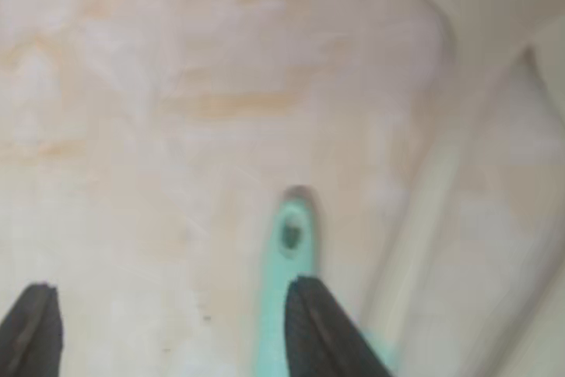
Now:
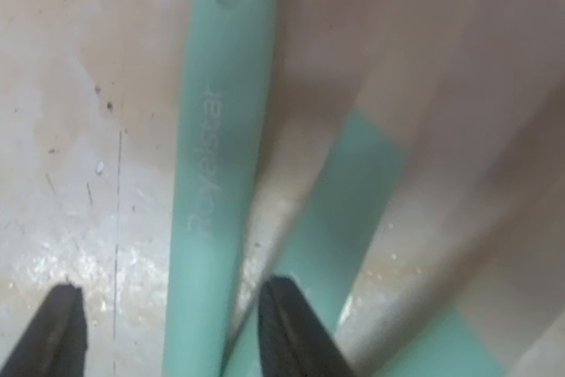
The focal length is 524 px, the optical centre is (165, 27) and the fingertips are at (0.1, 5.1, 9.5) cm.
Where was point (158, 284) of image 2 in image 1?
out of view
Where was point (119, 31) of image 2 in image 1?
[216, 266]
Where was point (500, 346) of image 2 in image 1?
out of view
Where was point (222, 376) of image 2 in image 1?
out of view
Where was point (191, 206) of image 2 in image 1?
out of view
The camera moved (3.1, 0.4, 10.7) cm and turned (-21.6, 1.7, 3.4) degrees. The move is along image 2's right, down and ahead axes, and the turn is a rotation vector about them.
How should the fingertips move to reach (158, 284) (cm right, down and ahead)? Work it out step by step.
In image 1: out of view, so can't triangulate
Depth by eye ≈ 14.7 cm
Right of the camera ≈ -0.2 cm
Down from the camera ≈ 6.7 cm
From the fingertips = (right, down, depth) - fingertips = (-0.2, 6.7, 14.7) - (0.1, 5.1, 9.5) = (-0.3, 1.6, 5.2) cm
Would closing now pinch that exact spot? no
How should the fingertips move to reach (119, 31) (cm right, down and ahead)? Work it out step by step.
In image 1: (216, 266)
Lens distortion: small
Corrected for the turn = (216, 266) rotated by (21.6, -1.7, -3.4) degrees = (204, 51)
Shift in x = 204 - 119 = 85 px
Pixels from centre = 204 - 165 = 39 px
Depth = (focal length * move right - pixels from centre * move ahead) / shift = (524 * 3.1 - 39 * 10.7) / 85 = (1624.4 - 417.3) / 85 = 1207.1 / 85 = 14.2 cm
Right of the camera = (x - centre x) * depth / focal length = (119 - 165) * 14.2 / 524 = -1.2 cm
Down from the camera = (y - centre y) * depth / focal length = (31 - 27) * 14.2 / 524 = 0.1 cm
From the fingertips = (right, down, depth) - fingertips = (-1.2, 0.1, 14.2) - (0.1, 5.1, 9.5) = (-1.3, -5.0, 4.7) cm
Would closing now pinch that exact spot? no
